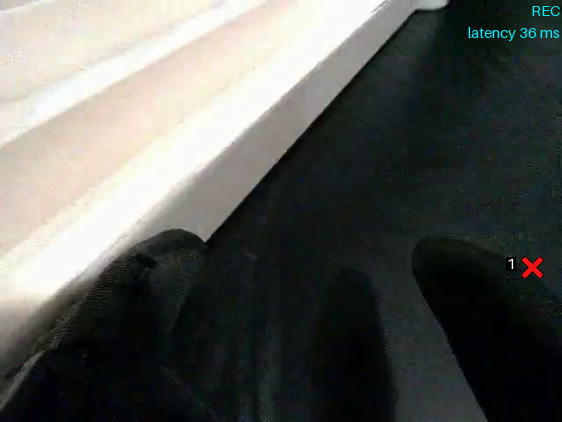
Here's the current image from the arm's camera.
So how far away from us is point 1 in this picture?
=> 0.148 m
